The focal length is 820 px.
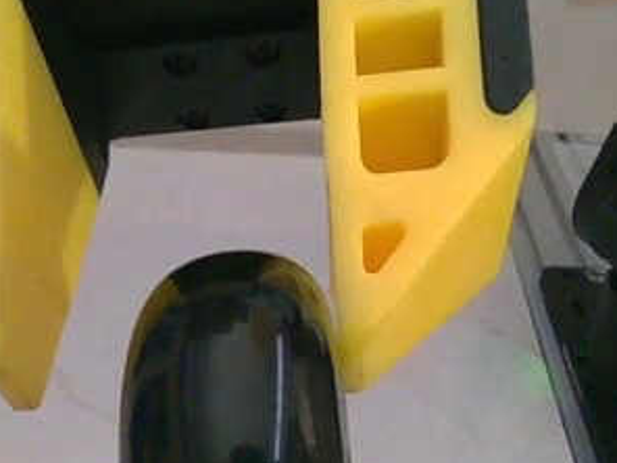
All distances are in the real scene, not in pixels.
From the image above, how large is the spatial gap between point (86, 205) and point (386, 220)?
6.9 cm

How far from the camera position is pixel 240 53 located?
0.15 m

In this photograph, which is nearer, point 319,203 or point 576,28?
point 319,203

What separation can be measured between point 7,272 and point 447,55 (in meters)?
0.06

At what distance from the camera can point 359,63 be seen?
10.9cm

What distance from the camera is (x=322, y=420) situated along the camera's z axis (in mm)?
73

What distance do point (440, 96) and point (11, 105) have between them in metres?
0.06

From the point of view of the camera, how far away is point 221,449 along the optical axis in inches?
2.63

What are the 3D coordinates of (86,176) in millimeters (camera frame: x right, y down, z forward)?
(-41, -10, 148)

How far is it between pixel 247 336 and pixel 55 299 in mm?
57

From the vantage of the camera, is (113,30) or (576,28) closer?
(113,30)

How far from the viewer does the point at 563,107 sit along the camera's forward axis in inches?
28.65

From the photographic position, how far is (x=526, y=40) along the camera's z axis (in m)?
0.10

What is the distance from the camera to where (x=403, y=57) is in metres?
0.11

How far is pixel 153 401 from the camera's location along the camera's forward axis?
7.1 cm

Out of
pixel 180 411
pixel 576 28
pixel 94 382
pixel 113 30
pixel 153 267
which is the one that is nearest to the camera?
pixel 180 411

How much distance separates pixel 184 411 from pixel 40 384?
0.05 meters

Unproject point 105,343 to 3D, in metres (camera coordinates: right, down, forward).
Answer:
(-0.122, 0.067, 0.478)

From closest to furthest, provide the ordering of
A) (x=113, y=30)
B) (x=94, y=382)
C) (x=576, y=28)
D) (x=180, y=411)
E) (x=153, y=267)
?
(x=180, y=411) < (x=113, y=30) < (x=94, y=382) < (x=153, y=267) < (x=576, y=28)

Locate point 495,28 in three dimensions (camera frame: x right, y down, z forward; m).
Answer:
(0.022, -0.024, 0.103)

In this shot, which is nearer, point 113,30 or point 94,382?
point 113,30

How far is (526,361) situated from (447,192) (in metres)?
0.41

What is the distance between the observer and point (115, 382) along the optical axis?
0.45 m
